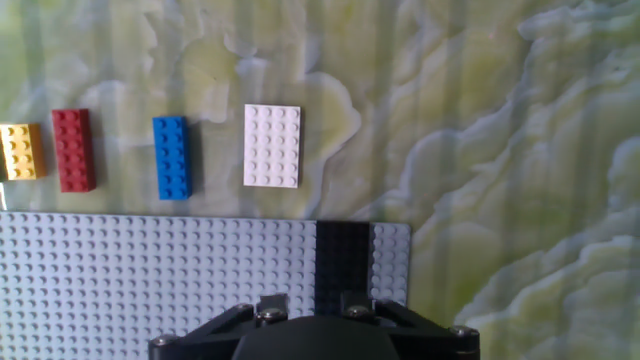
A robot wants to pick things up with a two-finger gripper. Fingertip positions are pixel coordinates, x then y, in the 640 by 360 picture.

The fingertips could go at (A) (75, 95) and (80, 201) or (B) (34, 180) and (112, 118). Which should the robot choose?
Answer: A

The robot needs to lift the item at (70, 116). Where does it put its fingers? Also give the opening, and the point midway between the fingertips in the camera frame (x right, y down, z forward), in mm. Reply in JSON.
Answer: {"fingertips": [[64, 80], [84, 216]], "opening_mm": 80, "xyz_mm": [-144, -15, 265]}

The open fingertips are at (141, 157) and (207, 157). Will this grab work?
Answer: Yes

